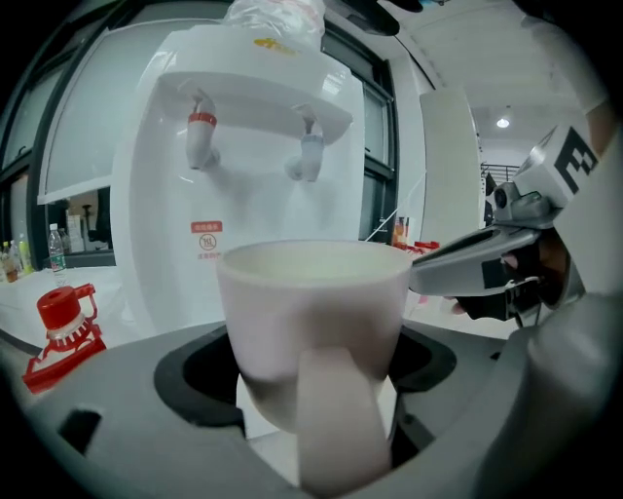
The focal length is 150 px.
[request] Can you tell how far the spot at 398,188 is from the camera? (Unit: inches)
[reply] 45 in
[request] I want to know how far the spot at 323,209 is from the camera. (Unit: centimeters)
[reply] 20 cm
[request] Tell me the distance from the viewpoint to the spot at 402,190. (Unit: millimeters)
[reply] 1109 mm
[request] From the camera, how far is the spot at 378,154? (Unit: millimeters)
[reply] 1076 mm
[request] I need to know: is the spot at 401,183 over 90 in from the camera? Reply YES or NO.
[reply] NO
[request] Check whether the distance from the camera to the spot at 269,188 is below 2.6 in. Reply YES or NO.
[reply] NO
